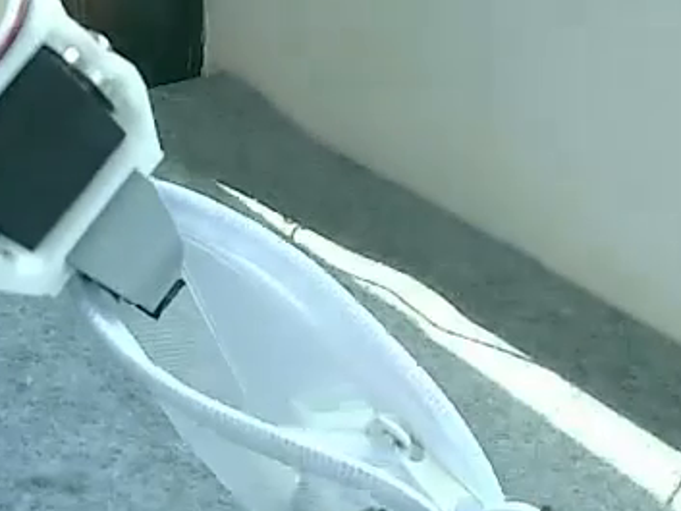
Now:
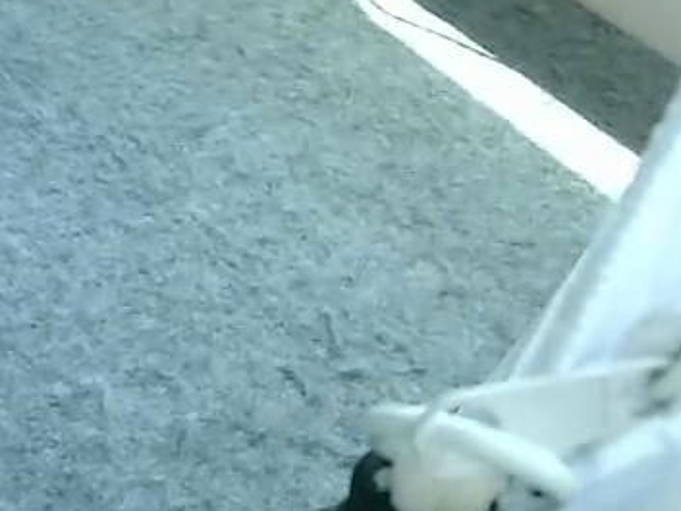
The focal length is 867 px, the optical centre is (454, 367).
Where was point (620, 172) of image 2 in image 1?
[638, 452]
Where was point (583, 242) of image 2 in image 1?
out of view
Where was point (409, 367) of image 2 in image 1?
out of view
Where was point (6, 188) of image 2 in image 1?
out of view
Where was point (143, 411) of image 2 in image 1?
out of view
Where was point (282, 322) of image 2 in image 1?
out of view
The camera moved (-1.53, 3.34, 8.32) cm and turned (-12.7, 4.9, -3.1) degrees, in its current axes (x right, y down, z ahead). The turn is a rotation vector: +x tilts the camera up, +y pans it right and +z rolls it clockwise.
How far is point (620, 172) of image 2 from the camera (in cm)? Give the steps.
In image 1: (638, 452)
Lens distortion: small
Without the rotation = (638, 452) rotated by (12.7, -4.9, 3.1) degrees = (562, 267)
Disparity in y = 267 - 172 = 95 px
Pixels from centre = 267 - 367 = -100 px
Depth = (focal length · move down - pixels from centre · move ahead) / disparity = (867 · 3.34 - (-100) · 8.32) / 95 = (2895.78 - (-832)) / 95 = 3727.78 / 95 = 39.2 cm
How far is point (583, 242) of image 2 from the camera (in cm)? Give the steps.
In image 1: out of view, so can't triangulate
Depth by eye ≈ 35.8 cm
